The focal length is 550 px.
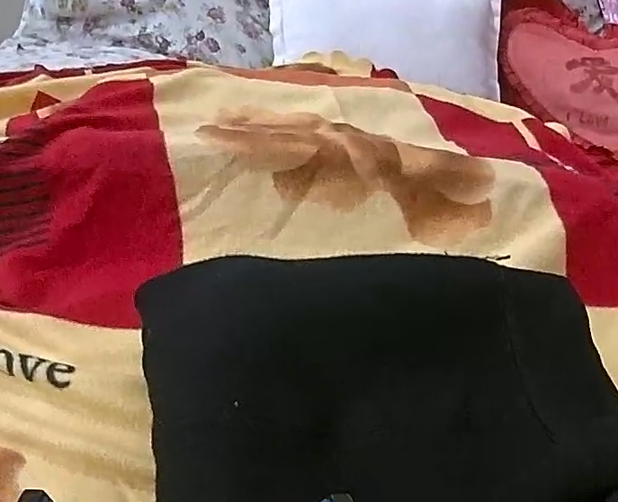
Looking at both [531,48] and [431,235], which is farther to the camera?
[531,48]

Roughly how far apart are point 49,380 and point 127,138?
17.3 cm

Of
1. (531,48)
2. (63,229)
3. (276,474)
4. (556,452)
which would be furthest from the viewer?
(531,48)

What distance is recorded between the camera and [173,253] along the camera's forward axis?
1.065 ft

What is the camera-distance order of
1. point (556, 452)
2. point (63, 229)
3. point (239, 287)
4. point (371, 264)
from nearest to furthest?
point (556, 452) < point (239, 287) < point (371, 264) < point (63, 229)

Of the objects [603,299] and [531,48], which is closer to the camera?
[603,299]

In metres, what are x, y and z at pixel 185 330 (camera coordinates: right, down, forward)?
(-0.046, 0.030, 0.203)

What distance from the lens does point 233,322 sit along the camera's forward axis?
7.91 inches

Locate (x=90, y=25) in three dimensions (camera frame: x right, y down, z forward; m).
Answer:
(-0.351, -0.412, 0.863)

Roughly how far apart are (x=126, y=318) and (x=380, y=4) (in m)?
0.711

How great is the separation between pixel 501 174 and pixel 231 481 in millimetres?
287

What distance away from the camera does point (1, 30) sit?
3.649ft

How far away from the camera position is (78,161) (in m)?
0.326

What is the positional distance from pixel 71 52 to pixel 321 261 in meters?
0.777

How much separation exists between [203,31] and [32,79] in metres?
0.339

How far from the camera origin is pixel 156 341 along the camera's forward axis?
0.669 ft

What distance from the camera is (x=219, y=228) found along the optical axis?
332mm

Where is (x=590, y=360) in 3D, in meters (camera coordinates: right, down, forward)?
(0.133, 0.042, 0.231)

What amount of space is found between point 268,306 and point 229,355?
29mm

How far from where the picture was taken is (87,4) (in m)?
0.835

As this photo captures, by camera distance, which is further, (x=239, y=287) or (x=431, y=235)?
(x=431, y=235)

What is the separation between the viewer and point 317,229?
336 mm

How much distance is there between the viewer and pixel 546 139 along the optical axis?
55.4 cm
